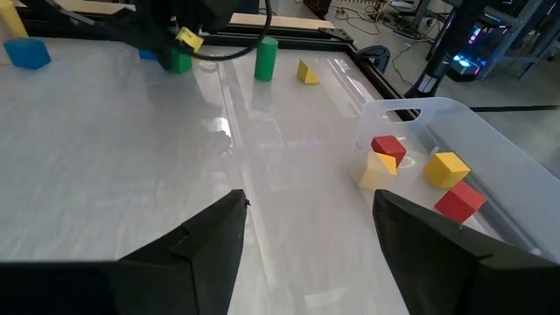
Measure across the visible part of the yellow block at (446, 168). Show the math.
Actual span ≈ 4.3 cm
Endpoints: (431, 183), (458, 157)
Span in the image = √((458 − 431)² + (183 − 157)²) = 37 px
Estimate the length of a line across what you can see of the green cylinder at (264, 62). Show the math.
Actual span ≈ 6.8 cm
Endpoints: (261, 81), (269, 37)
Span in the image = √((269 − 261)² + (81 − 37)²) = 45 px
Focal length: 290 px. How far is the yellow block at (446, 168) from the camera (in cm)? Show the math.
Distance from the camera = focal length × actual span / span in the image = 290 × 4.3 / 37 = 33.7 cm
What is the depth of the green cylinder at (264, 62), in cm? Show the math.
Distance from the camera = focal length × actual span / span in the image = 290 × 6.8 / 45 = 43.8 cm
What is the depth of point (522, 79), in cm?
302.0
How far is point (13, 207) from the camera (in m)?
0.245
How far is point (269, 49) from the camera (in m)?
0.433
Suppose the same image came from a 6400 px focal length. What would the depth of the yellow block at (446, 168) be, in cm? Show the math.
Distance from the camera = focal length × actual span / span in the image = 6400 × 4.3 / 37 = 743.8 cm
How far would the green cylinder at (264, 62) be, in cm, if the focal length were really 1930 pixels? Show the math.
Distance from the camera = focal length × actual span / span in the image = 1930 × 6.8 / 45 = 291.6 cm
